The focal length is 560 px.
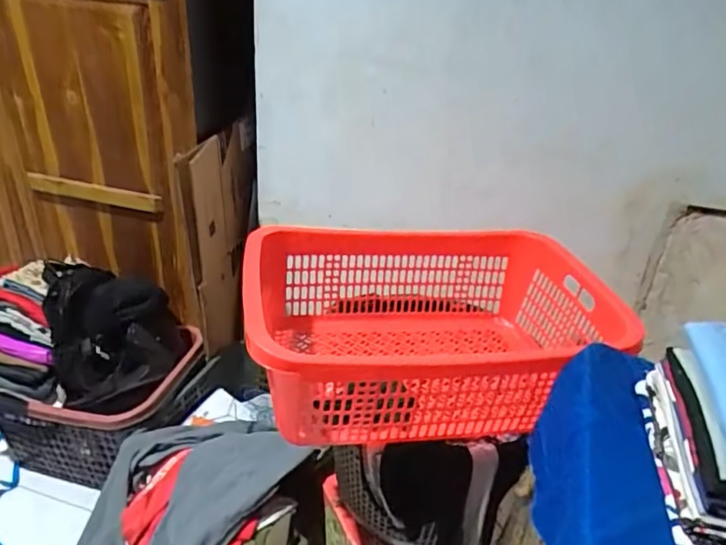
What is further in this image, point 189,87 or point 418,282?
point 189,87

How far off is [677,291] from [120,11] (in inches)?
61.98

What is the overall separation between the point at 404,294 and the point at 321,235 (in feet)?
0.82

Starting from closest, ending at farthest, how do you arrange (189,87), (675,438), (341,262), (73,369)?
1. (675,438)
2. (341,262)
3. (73,369)
4. (189,87)

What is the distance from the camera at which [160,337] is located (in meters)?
1.50

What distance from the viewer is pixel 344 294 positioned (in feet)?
3.91

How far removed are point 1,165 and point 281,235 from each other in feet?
3.99

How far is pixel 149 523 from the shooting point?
114.5cm

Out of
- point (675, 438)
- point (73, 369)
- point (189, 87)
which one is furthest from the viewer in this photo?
point (189, 87)

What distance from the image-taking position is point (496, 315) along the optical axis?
1288 millimetres

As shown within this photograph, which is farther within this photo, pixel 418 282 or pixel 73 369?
pixel 73 369

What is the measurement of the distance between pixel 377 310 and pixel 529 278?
0.35m

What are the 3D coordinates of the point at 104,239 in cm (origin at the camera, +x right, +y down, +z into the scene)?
(-74.4, -9.6, 162.0)

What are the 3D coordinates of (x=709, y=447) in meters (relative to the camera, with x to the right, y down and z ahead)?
(0.364, 0.184, 0.593)

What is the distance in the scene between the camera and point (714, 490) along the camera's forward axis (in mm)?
553

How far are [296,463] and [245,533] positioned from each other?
17.1 cm

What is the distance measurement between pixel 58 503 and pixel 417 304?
1.18 m

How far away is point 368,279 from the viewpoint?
120.1 centimetres

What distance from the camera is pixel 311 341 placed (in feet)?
3.78

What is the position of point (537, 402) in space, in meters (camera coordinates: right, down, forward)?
(0.283, 0.211, 0.912)

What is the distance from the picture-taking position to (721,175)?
47.91 inches

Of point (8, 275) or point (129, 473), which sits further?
point (8, 275)

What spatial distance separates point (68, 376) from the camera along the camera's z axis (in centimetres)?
145.2
